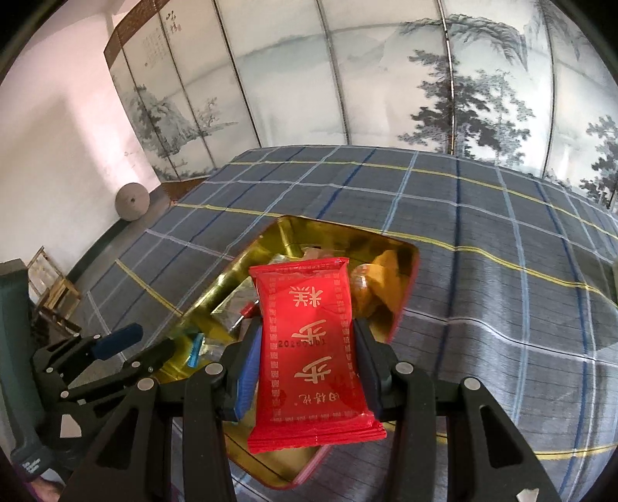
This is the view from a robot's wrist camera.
Any idea how far point 264,63 is from point 184,165? Measure in m. Digits only. 1.127
I wonder if point 149,420 is further away from the camera than point 176,440. Reply YES or NO. NO.
Which is further off, point 343,93 or point 184,165? point 184,165
How much more remote from the camera is point 264,63 than point 337,163? Measure in m. Digits only. 0.325
Tell me the distance from the viewpoint to point 247,88. Measure in m. Digits only. 0.951
How far is it from point 149,420 over to point 343,93? Measure in m. Digits only. 1.138
